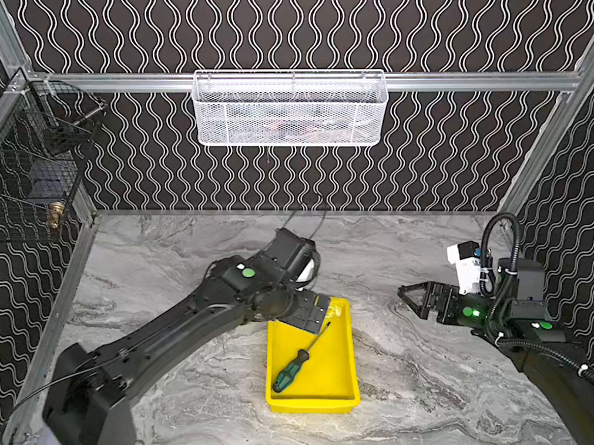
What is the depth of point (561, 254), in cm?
102.2
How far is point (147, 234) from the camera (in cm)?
118.4
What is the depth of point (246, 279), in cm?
57.0
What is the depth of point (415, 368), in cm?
94.3
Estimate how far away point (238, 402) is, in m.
0.90
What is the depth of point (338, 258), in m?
1.12
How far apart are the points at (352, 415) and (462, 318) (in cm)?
30.8
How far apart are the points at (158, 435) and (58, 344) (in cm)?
32.7
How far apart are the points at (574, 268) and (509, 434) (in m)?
0.40
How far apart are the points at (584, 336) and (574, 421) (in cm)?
55.3
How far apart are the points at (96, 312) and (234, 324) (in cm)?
60.3
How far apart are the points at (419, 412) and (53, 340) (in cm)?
82.2
